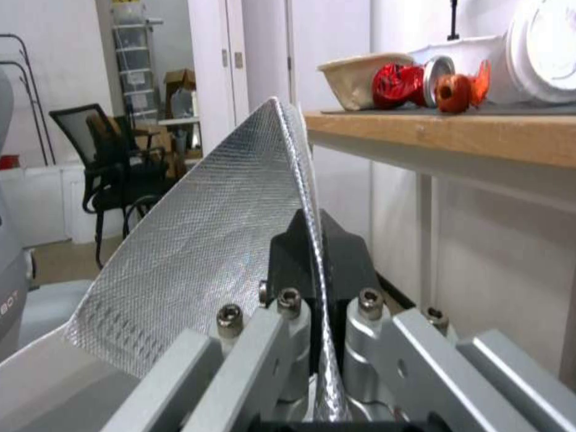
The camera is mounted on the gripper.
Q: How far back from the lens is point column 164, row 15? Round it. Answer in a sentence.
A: It's about 4.0m away.
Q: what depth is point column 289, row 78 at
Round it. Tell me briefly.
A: Depth: 1.3m.
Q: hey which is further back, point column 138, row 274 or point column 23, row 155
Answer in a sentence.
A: Point column 23, row 155 is deeper.
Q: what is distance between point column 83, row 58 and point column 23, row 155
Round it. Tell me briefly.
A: Around 0.9m, point to point.
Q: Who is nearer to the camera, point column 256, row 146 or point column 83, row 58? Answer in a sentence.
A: Point column 256, row 146 is closer.
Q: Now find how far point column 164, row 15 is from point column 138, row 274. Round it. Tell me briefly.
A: Looks like 4.7m.
